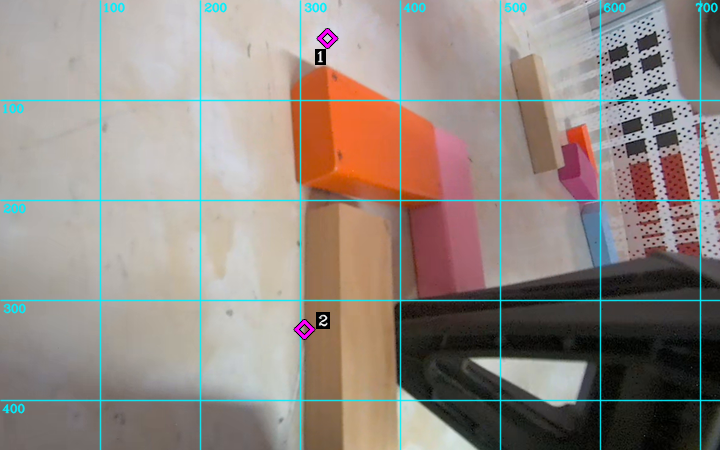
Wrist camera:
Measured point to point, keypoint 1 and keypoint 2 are 91 mm apart.
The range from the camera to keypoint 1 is 141 mm.
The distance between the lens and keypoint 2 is 110 mm.
